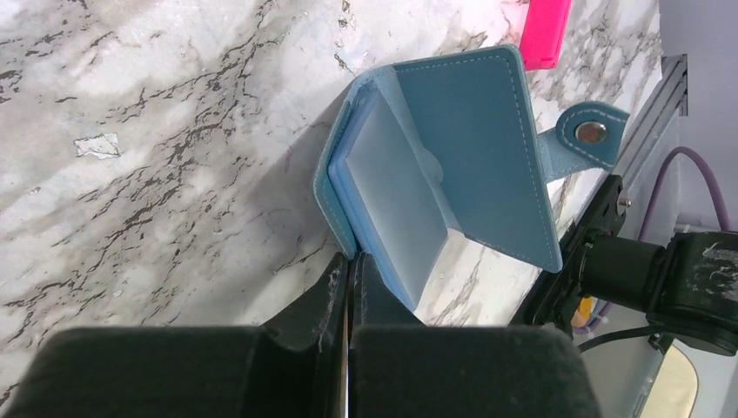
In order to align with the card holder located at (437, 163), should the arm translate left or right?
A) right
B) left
A) right
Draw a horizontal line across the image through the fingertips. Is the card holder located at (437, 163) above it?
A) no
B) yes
B) yes
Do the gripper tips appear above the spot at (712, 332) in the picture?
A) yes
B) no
A) yes
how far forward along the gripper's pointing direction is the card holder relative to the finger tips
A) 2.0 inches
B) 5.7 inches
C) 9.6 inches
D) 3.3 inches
A) 2.0 inches
